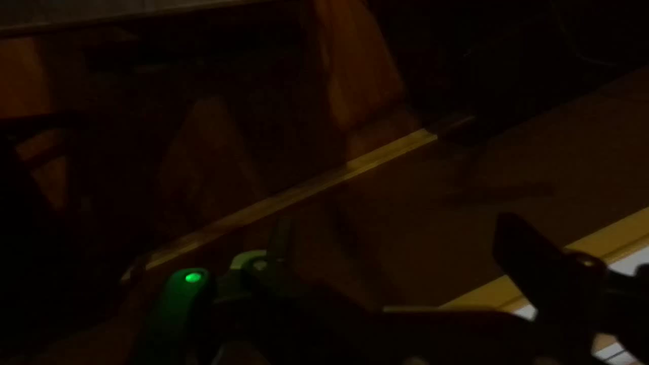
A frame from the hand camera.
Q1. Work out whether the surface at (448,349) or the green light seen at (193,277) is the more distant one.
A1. the green light seen at (193,277)

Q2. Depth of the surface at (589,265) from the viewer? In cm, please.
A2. 11.4 centimeters

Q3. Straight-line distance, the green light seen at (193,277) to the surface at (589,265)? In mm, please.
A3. 119 millimeters

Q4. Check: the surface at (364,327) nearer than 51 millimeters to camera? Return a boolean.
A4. false

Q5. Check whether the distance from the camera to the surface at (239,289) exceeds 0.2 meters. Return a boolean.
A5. false

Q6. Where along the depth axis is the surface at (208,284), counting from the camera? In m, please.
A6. 0.107 meters

